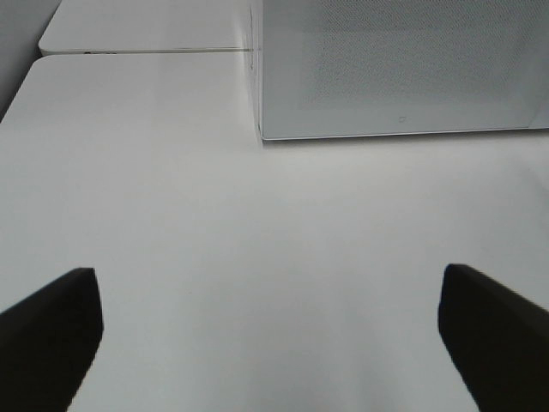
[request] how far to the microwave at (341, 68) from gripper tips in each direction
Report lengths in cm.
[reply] 7.5 right, 3.3 up, 34.1 forward
